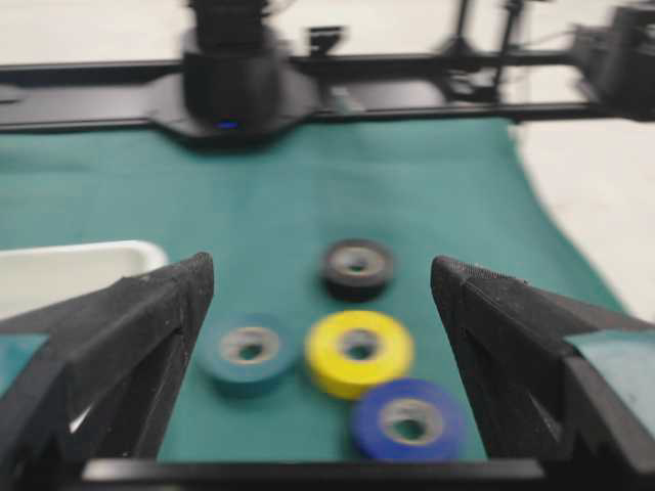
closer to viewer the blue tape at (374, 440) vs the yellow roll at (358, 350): blue tape
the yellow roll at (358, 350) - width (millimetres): 81
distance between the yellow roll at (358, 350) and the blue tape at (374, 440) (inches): 3.8
